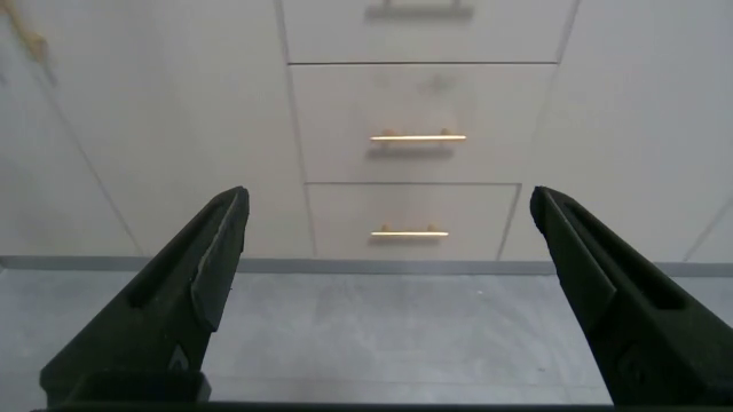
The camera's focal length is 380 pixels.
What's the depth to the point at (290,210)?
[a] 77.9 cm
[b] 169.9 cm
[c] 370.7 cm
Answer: [a] 77.9 cm
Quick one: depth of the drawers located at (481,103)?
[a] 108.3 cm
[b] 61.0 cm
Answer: [b] 61.0 cm
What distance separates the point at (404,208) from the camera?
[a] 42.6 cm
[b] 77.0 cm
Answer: [b] 77.0 cm
